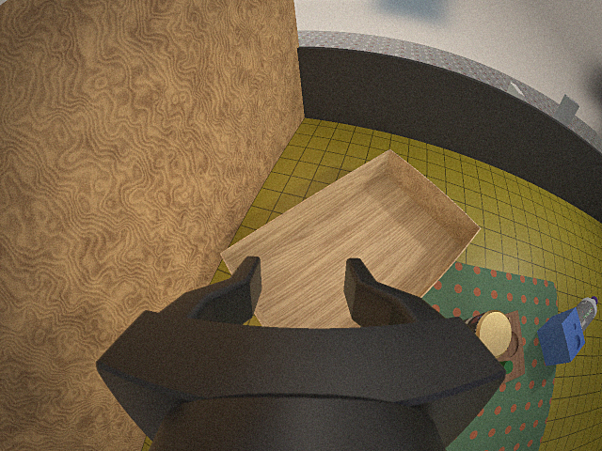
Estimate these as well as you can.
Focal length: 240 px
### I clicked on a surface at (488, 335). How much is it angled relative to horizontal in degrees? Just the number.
0

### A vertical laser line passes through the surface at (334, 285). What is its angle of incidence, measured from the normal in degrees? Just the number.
0

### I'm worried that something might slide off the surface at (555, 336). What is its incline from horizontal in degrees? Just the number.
90

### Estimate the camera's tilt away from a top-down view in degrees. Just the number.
31

